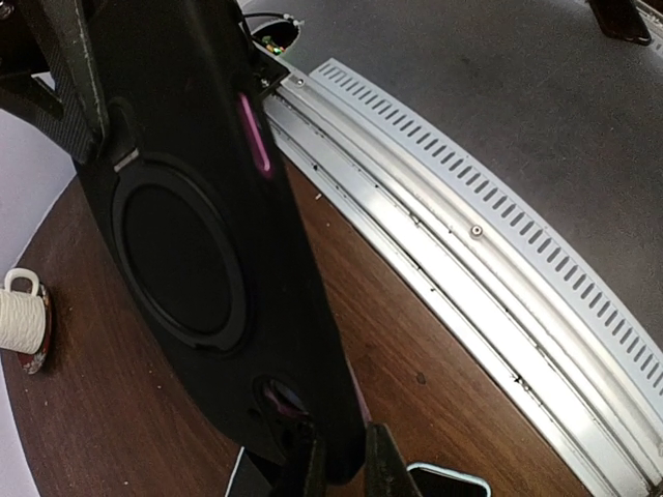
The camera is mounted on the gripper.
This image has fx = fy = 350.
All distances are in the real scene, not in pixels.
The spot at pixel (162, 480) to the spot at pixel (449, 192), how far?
17.0 inches.

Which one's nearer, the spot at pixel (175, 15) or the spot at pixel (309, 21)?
The spot at pixel (175, 15).

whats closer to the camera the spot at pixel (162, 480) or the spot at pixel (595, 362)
The spot at pixel (595, 362).

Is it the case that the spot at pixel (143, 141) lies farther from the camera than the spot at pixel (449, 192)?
No.

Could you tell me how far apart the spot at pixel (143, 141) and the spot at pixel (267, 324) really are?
2.1 inches.

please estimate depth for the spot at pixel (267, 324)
3.1 inches.

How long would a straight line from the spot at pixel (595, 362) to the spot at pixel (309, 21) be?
21.4 inches.

